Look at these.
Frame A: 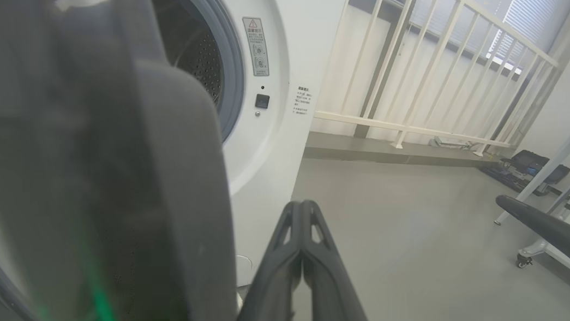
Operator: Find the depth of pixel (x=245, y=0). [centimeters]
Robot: about 35.6 cm
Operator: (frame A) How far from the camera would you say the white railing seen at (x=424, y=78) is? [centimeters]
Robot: about 128.7 cm
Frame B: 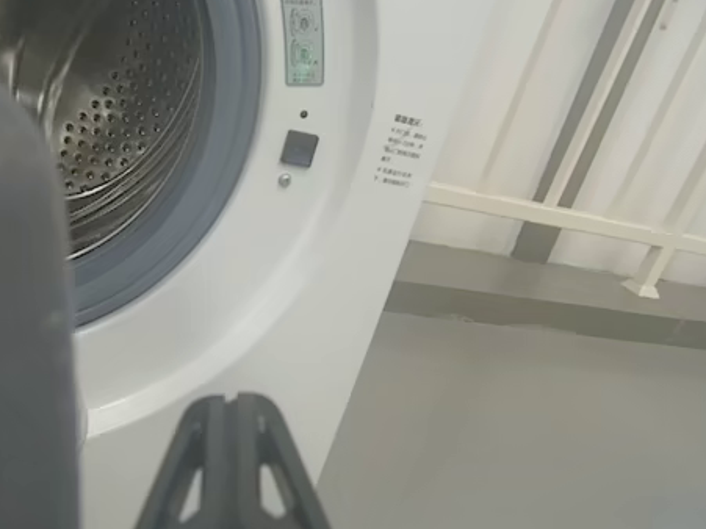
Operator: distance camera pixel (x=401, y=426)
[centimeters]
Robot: about 111.8 cm
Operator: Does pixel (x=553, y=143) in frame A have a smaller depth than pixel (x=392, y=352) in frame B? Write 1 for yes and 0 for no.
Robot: 0
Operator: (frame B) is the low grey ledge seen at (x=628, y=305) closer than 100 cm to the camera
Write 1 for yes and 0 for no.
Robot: 0
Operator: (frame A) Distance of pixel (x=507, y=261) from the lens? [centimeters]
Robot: about 94.0 cm
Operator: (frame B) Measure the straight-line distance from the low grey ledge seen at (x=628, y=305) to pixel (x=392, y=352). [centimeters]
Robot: about 50.9 cm
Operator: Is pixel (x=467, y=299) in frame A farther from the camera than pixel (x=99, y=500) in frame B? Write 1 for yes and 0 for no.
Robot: 1
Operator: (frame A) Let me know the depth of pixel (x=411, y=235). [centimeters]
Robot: about 98.7 cm
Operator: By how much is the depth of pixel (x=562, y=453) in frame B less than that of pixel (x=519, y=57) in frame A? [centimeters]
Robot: 21.0 cm
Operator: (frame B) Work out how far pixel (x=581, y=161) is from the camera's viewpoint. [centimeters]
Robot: about 142.2 cm
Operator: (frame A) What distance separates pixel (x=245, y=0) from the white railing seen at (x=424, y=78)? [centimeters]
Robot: about 121.2 cm
